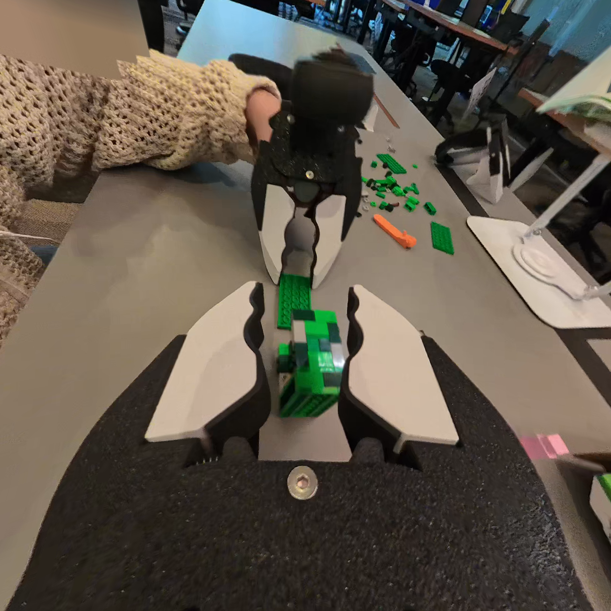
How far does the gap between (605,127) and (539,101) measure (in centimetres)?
183.4

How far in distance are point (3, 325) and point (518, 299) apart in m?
0.563

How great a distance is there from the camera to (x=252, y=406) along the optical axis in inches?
2.73

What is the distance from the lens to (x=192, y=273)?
0.822ft

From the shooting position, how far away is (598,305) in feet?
1.286

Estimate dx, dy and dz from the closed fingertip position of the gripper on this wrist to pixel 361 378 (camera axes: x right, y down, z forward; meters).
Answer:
(0.016, 0.031, -0.068)

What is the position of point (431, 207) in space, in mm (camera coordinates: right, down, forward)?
(211, -165, 432)

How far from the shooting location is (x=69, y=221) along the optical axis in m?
1.108

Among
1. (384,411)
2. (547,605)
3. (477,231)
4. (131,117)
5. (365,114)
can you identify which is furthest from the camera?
(477,231)

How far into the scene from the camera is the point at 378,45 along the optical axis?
3.736 m

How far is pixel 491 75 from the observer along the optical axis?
2365mm

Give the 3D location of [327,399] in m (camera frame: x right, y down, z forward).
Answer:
(0.014, 0.058, 0.159)

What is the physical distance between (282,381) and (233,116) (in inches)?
10.51

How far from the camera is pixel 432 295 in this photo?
1.045 ft

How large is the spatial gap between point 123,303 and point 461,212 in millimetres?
533

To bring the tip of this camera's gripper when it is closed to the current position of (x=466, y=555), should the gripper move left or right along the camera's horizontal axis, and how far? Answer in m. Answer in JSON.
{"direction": "right", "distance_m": 0.025}

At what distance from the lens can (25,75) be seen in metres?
0.208

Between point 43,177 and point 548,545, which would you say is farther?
point 43,177

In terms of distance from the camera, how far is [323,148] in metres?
0.213

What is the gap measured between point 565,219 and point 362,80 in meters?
3.386

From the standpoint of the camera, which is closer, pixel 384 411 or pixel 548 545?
pixel 548 545

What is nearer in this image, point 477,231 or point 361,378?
point 361,378

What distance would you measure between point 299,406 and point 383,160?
0.509 m

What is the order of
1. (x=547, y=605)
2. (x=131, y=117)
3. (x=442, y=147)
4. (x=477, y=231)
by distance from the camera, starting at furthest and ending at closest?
(x=442, y=147) > (x=477, y=231) > (x=131, y=117) > (x=547, y=605)

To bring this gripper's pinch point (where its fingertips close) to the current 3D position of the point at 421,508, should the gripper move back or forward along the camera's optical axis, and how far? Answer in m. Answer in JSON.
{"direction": "back", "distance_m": 0.097}

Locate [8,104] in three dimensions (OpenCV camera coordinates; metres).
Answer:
(-0.233, -0.158, 0.201)

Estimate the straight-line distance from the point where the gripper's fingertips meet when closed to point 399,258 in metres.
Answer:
0.242
